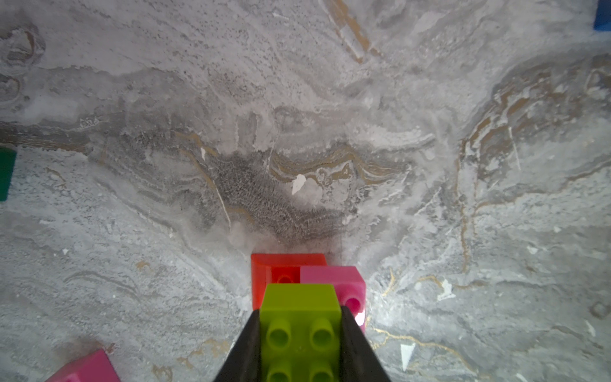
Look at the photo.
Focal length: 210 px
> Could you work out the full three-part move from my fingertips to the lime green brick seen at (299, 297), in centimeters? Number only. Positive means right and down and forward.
0.0, -1.9, -0.6
